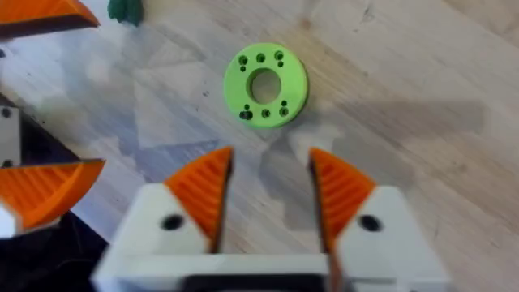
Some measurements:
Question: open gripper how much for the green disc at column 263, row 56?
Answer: 8.8 centimetres

